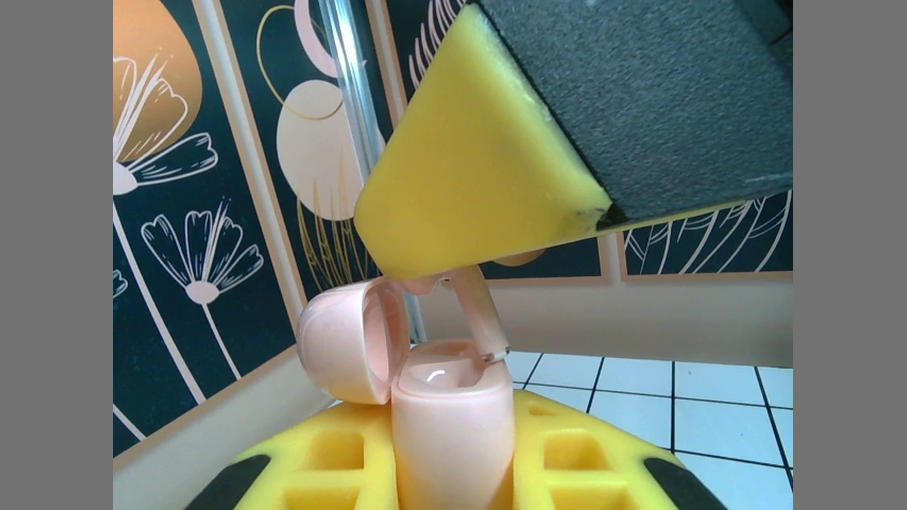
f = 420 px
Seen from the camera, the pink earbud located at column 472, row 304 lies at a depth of 7.8 centimeters.
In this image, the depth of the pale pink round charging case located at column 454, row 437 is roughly 6.1 centimeters.
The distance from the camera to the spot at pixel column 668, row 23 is 5.3 centimeters.
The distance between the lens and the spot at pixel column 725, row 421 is 48.5 centimeters.
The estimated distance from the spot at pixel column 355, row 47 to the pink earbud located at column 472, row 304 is 82.8 centimeters.
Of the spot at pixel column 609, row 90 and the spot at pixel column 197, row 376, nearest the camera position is the spot at pixel column 609, row 90.
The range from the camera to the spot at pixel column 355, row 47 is 77.9 centimeters.
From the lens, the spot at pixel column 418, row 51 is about 73.8 centimeters away.
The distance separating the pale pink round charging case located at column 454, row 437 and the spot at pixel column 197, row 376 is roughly 59.2 centimeters.
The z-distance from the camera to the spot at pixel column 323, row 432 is 6.9 centimeters.
